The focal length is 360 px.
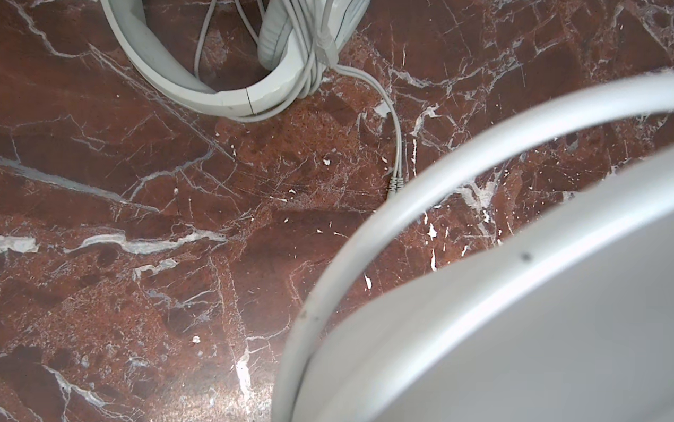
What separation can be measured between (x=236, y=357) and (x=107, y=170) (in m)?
0.182

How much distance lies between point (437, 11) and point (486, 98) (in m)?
0.097

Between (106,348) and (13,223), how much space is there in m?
0.115

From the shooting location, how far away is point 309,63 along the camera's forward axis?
260mm

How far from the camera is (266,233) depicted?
315 mm

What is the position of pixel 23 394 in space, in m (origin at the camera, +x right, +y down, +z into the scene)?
(-0.243, 0.132, 0.233)

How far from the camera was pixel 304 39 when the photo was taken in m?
0.255

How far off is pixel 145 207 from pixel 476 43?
36.4 centimetres

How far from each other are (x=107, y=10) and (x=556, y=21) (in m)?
0.456

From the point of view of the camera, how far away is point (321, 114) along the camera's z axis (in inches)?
13.55

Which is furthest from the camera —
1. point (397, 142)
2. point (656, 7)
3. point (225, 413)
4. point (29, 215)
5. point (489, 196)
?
point (656, 7)

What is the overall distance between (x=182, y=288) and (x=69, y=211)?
0.105 meters

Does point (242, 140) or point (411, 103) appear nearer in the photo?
point (242, 140)

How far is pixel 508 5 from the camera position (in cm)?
43.3

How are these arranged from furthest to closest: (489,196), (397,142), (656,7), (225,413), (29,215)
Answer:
1. (656,7)
2. (489,196)
3. (397,142)
4. (225,413)
5. (29,215)

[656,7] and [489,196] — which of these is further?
[656,7]

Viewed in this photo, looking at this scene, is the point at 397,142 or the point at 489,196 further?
the point at 489,196

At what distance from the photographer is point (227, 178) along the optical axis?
307 millimetres

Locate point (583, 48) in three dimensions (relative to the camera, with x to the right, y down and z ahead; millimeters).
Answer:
(273, -168, 468)

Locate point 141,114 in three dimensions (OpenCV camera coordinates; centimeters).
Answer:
(-16.3, -7.5, 28.5)

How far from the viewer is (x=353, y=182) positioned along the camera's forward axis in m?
0.350

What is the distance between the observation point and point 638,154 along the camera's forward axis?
0.488 m

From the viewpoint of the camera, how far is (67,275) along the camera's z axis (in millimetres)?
253
